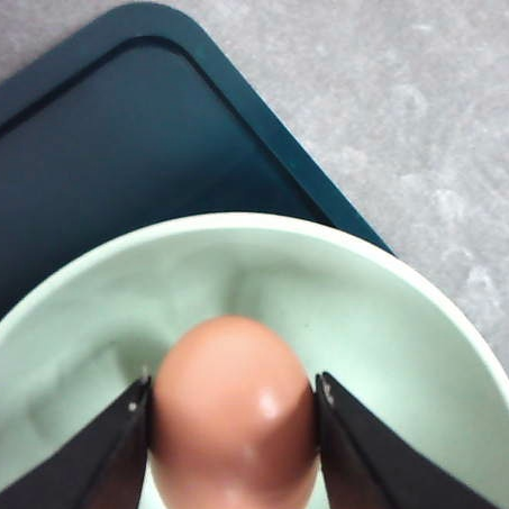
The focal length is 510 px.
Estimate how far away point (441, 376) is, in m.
0.131
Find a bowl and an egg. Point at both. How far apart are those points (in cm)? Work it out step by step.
Bowl: at (362, 319), depth ~ 14.3 cm
Egg: at (235, 460), depth ~ 10.5 cm
Difference in the image plane ~ 4.3 cm
Depth difference = 14.3 - 10.5 = 3.8 cm
Total distance = sqrt(difference in the image plane**2 + depth difference**2) = sqrt(4.3**2 + 3.8**2) = 5.7 cm
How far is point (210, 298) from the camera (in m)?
0.153
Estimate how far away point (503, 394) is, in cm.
11.8
